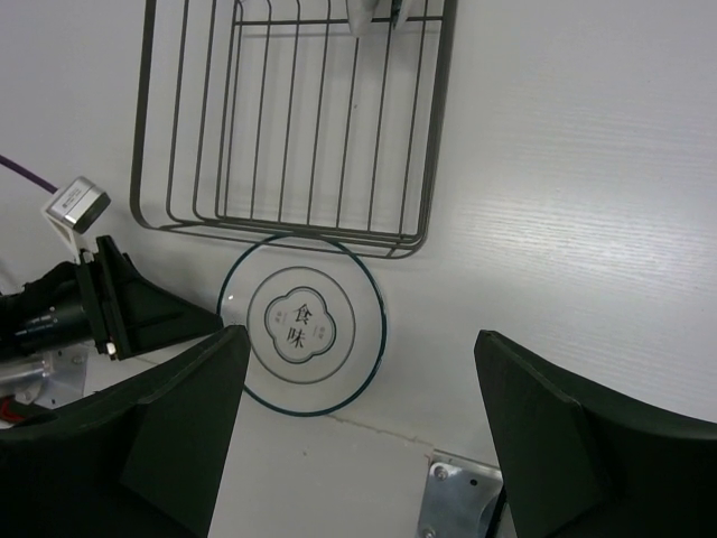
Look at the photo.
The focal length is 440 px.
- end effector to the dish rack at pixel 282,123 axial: 12.7 inches
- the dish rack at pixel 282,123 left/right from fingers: Left 3.1 inches
